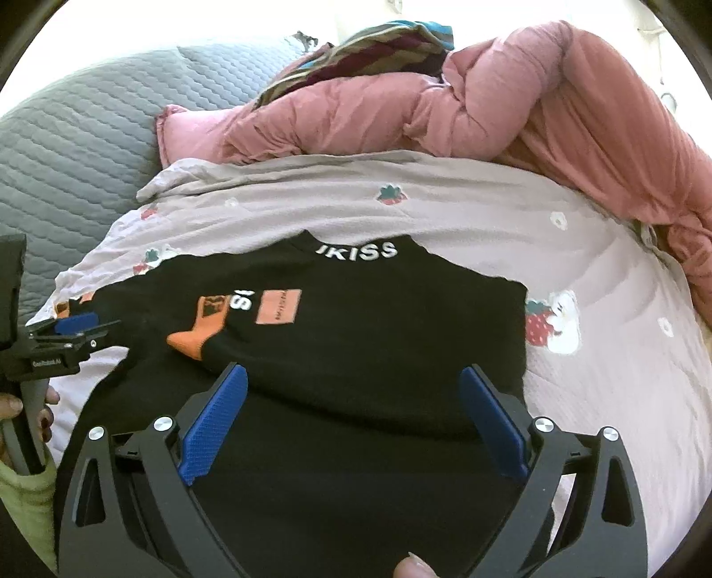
Between the spot at pixel (431, 159) and the bunched pink duvet at (490, 102), the nearer to the camera turns out to be the bunched pink duvet at (490, 102).
The camera's distance to the black sweater at (378, 320) comes out to 24.4 centimetres.
The estimated depth of the spot at pixel (476, 98) from the camera is 35.0 centimetres.
Relative to the camera, the spot at pixel (311, 405) sits at a depth of 18.4 centimetres.
Measured from the camera, the spot at pixel (180, 271) is 32.1 centimetres away.
Of the spot at pixel (199, 288) and the spot at pixel (270, 199), the shallower in depth is the spot at pixel (199, 288).
The spot at pixel (297, 345) has a depth from the camera of 22.5 centimetres.
The vector from the bunched pink duvet at (490, 102) to the black sweater at (378, 320) has a length of 41.6 centimetres.
